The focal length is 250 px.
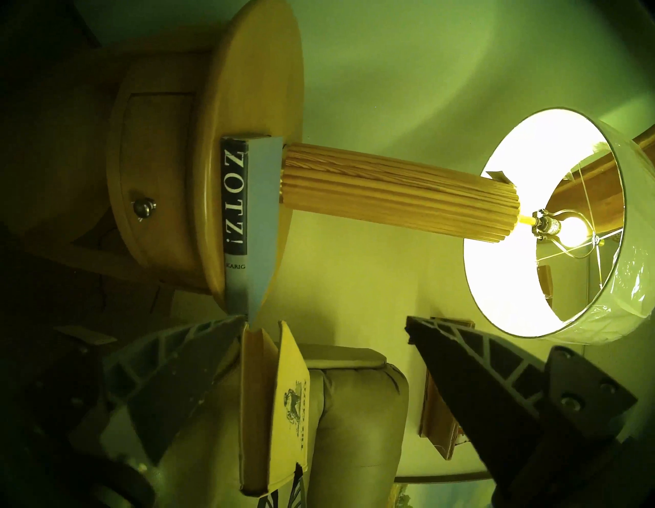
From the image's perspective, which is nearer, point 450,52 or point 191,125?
point 191,125

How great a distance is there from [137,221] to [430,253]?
4.274ft

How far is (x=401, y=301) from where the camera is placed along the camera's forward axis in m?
1.247

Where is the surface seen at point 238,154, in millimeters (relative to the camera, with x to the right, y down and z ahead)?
(-71, -80, 197)

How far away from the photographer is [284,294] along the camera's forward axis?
3.986ft

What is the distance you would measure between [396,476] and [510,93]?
1.639 metres

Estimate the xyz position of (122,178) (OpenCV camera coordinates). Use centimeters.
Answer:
(-19.9, -7.3, 21.6)

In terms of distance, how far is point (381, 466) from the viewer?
0.648 metres

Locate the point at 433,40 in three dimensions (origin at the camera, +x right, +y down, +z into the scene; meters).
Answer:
(0.230, -0.450, 0.449)

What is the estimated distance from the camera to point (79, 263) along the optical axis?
0.339m

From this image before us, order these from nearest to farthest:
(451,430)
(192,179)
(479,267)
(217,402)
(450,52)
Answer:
(192,179), (217,402), (450,52), (479,267), (451,430)

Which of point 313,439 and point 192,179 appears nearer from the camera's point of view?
point 192,179

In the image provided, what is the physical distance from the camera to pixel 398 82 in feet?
1.931

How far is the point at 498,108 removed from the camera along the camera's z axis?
593mm

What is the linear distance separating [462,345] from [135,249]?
31.9 centimetres

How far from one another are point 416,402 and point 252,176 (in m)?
1.354

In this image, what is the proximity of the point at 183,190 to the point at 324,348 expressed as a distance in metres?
0.733

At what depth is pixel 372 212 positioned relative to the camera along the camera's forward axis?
1.386 feet

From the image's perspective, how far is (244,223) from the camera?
0.225m

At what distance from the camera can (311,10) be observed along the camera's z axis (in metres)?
0.427

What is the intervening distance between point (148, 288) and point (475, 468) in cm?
191.9

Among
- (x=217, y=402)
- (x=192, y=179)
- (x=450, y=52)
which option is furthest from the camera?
(x=450, y=52)

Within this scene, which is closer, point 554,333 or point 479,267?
point 554,333
